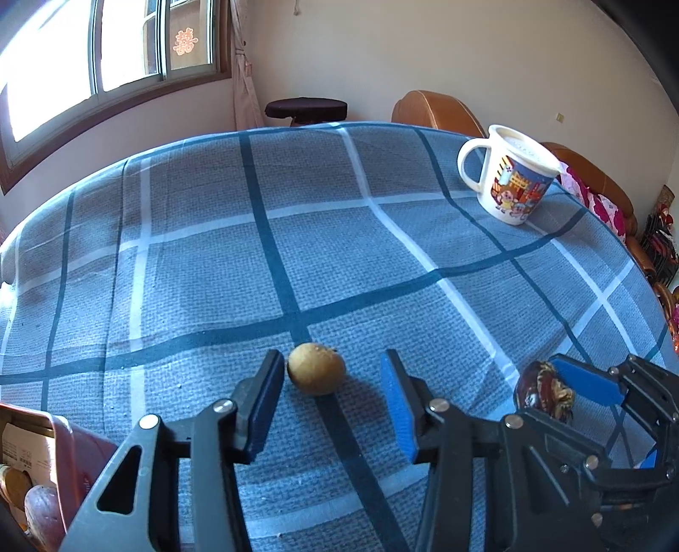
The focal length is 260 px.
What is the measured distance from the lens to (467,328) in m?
0.148

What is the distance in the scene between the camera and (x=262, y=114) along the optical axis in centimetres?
184.9

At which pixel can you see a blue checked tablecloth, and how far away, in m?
(211, 254), 0.180 m

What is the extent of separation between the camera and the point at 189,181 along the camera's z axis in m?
0.197

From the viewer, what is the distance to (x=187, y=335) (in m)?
0.134

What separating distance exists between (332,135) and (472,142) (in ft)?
0.521

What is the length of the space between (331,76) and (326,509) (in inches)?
95.78

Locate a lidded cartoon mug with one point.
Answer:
(512, 178)

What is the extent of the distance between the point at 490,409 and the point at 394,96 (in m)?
2.348

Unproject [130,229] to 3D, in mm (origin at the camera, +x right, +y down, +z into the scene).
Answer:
(-181, -55, 176)

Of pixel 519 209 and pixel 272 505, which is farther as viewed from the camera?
pixel 519 209

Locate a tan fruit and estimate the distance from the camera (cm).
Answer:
(316, 368), 10.9 cm

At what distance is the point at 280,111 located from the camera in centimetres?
147.4

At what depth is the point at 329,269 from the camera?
17.8 cm

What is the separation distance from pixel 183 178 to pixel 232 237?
0.086m

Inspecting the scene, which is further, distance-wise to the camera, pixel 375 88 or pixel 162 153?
pixel 375 88

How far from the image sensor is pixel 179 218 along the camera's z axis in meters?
0.190

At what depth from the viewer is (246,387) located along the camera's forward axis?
9.0 cm

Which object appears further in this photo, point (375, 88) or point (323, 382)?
point (375, 88)

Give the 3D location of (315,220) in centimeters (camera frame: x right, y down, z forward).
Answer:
(-1.4, -6.0, 21.4)
